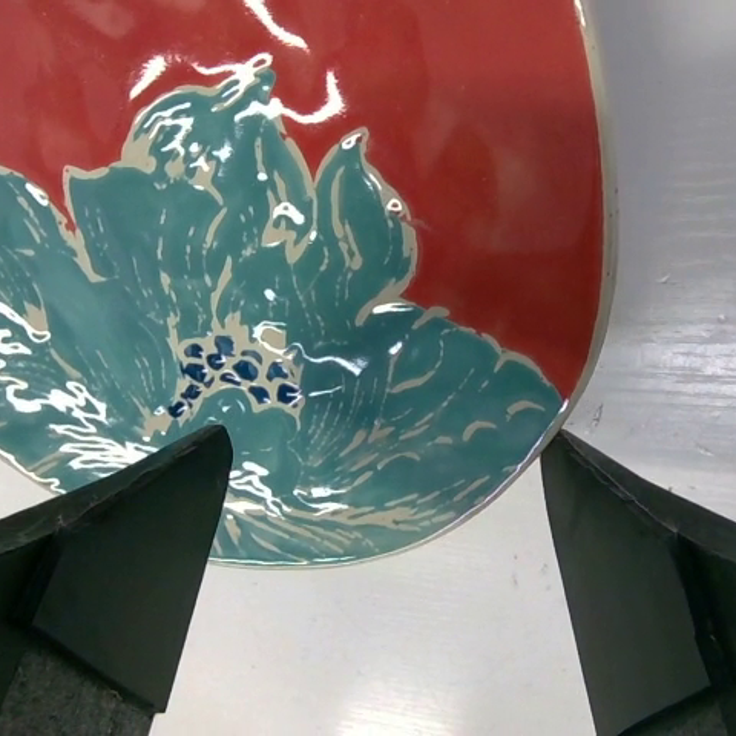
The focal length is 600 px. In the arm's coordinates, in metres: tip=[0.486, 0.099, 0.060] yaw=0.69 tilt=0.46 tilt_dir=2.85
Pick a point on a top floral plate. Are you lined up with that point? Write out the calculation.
Top floral plate: at (302, 223)
Where the gripper would land: (397, 414)
Error right in the image ≈ -0.024 m
Error up in the image ≈ 0.050 m
Image right, in the arm's axes = (cos(yaw), sin(yaw)) = (cos(0.69), sin(0.69)) = (0.771, 0.637)
Image up, in the arm's axes = (-sin(yaw), cos(yaw)) = (-0.637, 0.771)
Move = error right · image right + error up · image up = -0.024 · (0.771, 0.637) + 0.050 · (-0.637, 0.771) = (-0.050, 0.023) m
Goal = tip + move = (0.486, 0.099) + (-0.050, 0.023) = (0.436, 0.122) m
Distance to move = √((-0.050)² + 0.023²) = 0.055 m
Lined up (within 0.02 m)? 0.055 ≥ 0.02, so no
